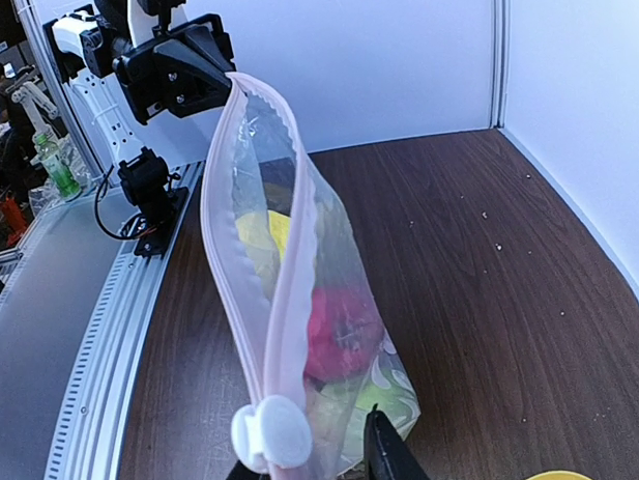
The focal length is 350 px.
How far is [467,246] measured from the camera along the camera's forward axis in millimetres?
479

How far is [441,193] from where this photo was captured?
1.885 feet

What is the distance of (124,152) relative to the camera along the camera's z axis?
1.725 ft

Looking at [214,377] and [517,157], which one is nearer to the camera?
[214,377]

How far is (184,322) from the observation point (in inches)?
18.20

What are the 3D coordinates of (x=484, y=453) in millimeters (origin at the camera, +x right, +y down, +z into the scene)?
(163, 211, 277)

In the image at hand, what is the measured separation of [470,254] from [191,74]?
0.42 m

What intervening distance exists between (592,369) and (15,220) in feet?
12.33

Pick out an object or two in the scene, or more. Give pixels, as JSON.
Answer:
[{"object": "white slider", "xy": [273, 433]}]

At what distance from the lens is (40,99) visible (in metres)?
1.01

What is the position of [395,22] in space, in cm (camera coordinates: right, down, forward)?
(15.3, -44.1, 60.9)

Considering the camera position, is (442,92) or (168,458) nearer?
(168,458)

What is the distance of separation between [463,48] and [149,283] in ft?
2.55

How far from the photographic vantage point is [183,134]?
766mm

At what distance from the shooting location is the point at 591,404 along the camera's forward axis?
0.28m

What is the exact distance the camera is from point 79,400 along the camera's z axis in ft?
1.24

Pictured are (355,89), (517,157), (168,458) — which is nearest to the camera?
(168,458)

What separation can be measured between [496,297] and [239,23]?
2.146 ft
